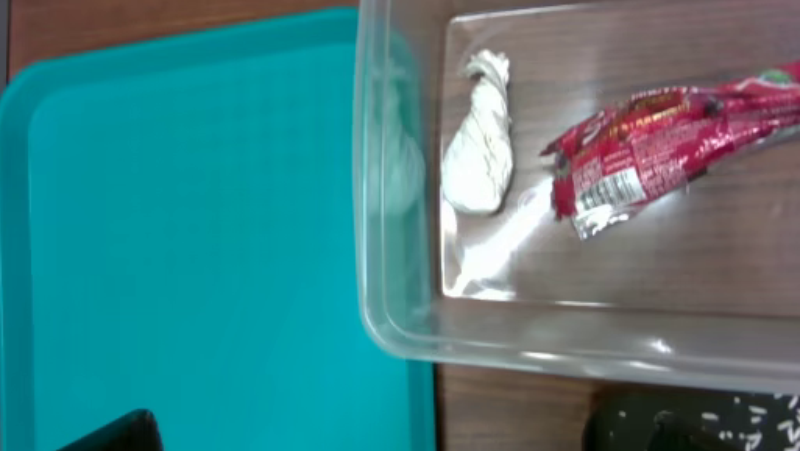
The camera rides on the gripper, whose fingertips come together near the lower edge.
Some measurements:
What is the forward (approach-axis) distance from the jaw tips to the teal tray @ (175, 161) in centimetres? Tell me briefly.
Roughly 24.9 centimeters ahead of the tips.

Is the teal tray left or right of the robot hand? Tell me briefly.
Left, no doubt.

